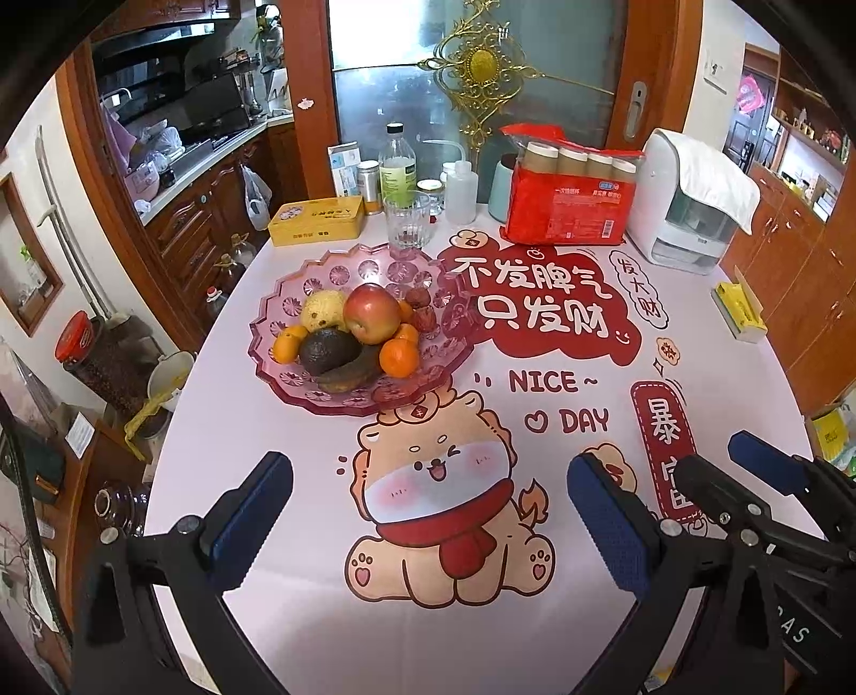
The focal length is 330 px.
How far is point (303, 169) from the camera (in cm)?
62.0
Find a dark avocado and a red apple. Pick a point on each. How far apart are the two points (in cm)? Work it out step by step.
Dark avocado: at (328, 348), depth ≈ 35.7 cm
Red apple: at (373, 312), depth ≈ 35.2 cm
Gap across the image ≈ 6.5 cm
Depth gap = 35.7 - 35.2 = 0.5 cm
Straight-line distance = √(gap across the image² + depth gap²) = √(6.5² + 0.5²) = 6.5 cm
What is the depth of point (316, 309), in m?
0.38
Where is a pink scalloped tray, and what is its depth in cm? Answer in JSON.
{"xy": [444, 348], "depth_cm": 38.0}
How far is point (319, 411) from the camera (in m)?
0.30
